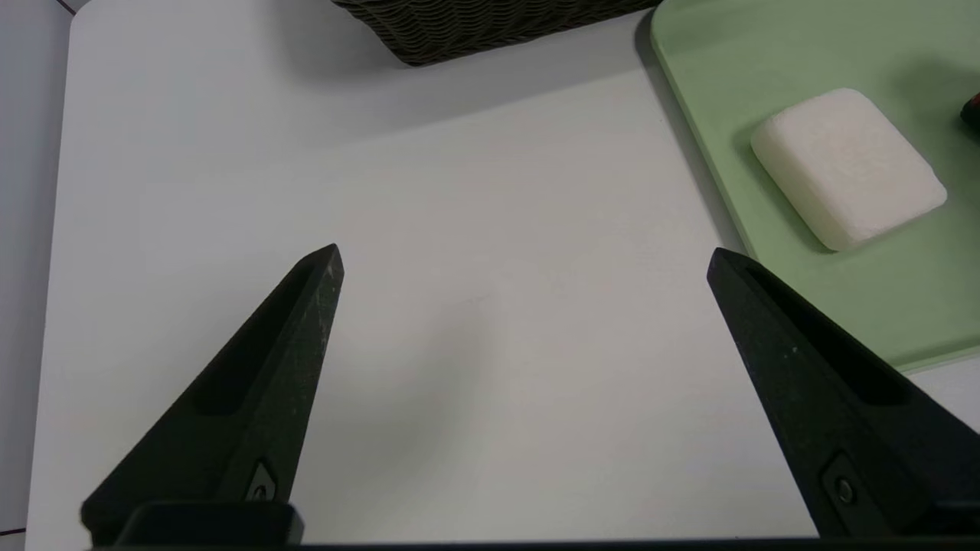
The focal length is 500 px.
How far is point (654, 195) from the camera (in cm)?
29.7
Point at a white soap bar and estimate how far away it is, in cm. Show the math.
Position in the image: (846, 164)
Endpoints: (798, 102), (894, 229)
Span in the image = sqrt((894 - 798)^2 + (229 - 102)^2) = 159 px
Physical span: about 8.5 cm
Depth = focal length * physical span / span in the image = 500 * 8.5 / 159 = 26.7 cm
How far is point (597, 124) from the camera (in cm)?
31.9
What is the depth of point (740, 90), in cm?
31.4
